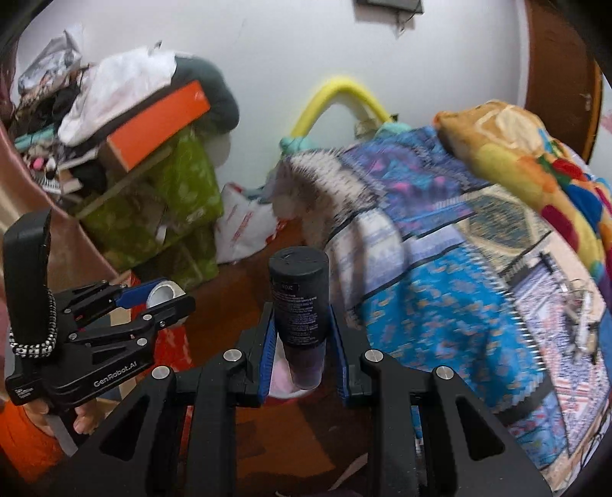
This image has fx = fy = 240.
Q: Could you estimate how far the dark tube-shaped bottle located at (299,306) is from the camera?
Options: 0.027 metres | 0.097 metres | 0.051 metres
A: 0.097 metres
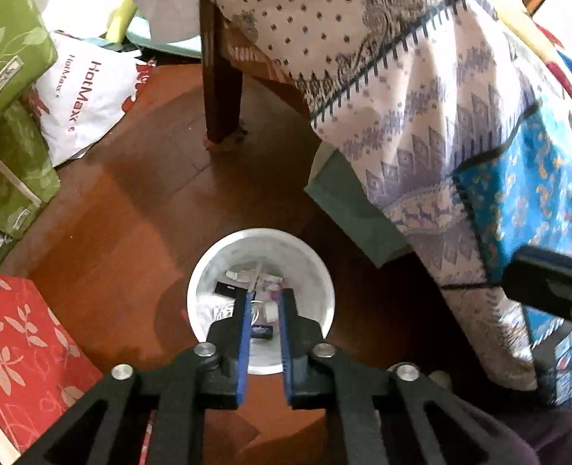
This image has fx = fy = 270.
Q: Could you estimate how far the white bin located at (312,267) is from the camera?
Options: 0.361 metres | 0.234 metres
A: 0.361 metres
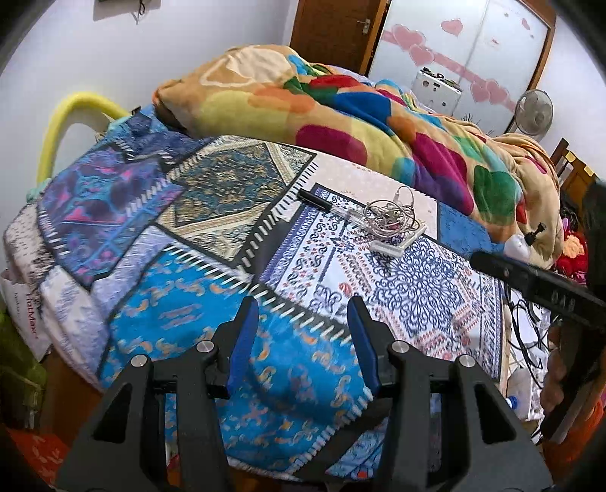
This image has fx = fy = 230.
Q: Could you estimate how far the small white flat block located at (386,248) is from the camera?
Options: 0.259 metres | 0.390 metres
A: 0.259 metres
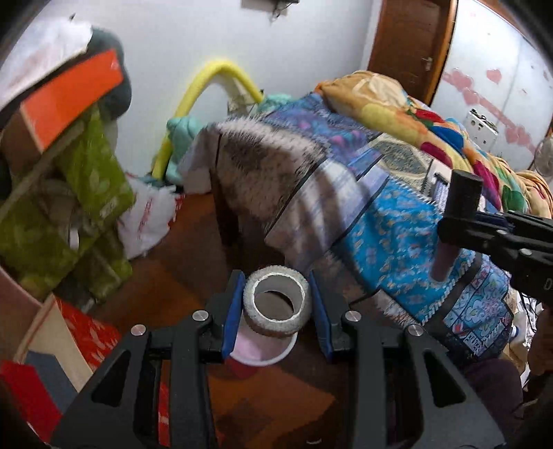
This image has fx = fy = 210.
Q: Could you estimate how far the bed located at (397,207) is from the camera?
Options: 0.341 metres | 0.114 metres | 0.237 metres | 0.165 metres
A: 0.341 metres
